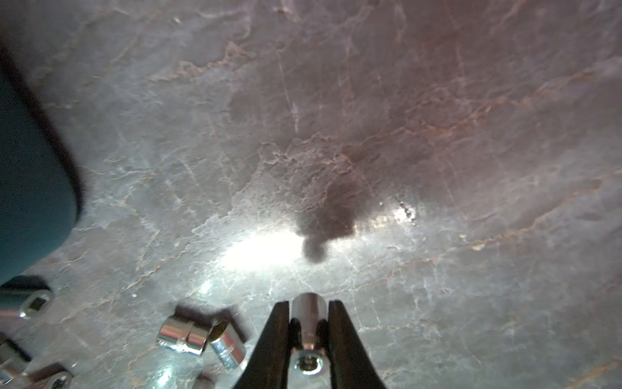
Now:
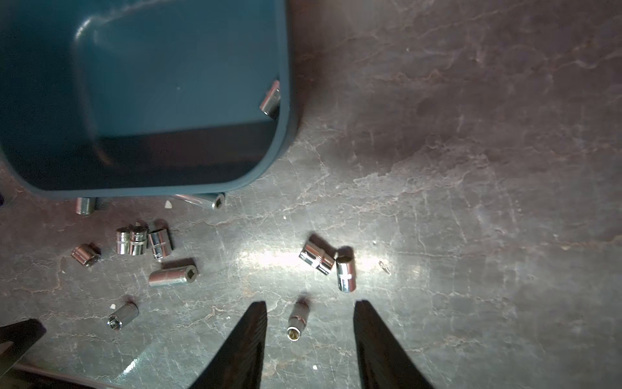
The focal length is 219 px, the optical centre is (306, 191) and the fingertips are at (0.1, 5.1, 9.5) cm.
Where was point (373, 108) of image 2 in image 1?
[170, 127]
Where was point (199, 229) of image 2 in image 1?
[45, 331]
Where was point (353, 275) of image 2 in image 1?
[235, 344]
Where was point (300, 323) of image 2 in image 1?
out of view
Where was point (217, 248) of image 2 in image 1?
[78, 346]
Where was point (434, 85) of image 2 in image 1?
[238, 68]
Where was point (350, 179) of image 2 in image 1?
[187, 231]
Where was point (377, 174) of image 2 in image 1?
[218, 216]
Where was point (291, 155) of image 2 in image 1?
[99, 219]
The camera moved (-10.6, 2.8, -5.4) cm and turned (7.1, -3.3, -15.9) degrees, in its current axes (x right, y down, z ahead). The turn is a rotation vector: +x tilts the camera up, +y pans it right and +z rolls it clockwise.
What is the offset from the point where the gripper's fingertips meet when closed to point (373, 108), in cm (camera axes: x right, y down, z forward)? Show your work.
In image 1: (170, 127)
Lens distortion: small
Without the rotation = (170, 127) rotated by (-7.1, 3.3, 15.9) degrees = (209, 126)
Disparity in x = 209 - 373 = -164 px
Pixels from centre = 209 - 306 = -97 px
Depth = (focal length * move right - pixels from centre * move ahead) / disparity = (219 * (-10.6) - (-97) * (-5.4)) / (-164) = (-2321.4 - 523.8) / (-164) = -2845.2 / (-164) = 17.3 cm
Right of the camera ≈ 5.3 cm
Down from the camera ≈ -6.1 cm
From the fingertips = (right, down, depth) - fingertips = (5.3, -6.1, 17.3) - (0.1, 5.1, 9.5) = (5.2, -11.2, 7.8) cm
If I closed now, would that point be between the fingertips? no
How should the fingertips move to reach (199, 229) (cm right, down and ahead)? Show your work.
In image 1: (45, 331)
Lens distortion: small
Without the rotation = (45, 331) rotated by (-7.1, 3.3, 15.9) degrees = (27, 282)
Disparity in x = 27 - 199 = -172 px
Pixels from centre = 27 - 306 = -279 px
Depth = (focal length * move right - pixels from centre * move ahead) / disparity = (219 * (-10.6) - (-279) * (-5.4)) / (-172) = (-2321.4 - 1506.6) / (-172) = -3828 / (-172) = 22.3 cm
Right of the camera ≈ -10.9 cm
Down from the camera ≈ 3.6 cm
From the fingertips = (right, down, depth) - fingertips = (-10.9, 3.6, 22.3) - (0.1, 5.1, 9.5) = (-11.0, -1.5, 12.8) cm
If I closed now, would that point be between the fingertips? no
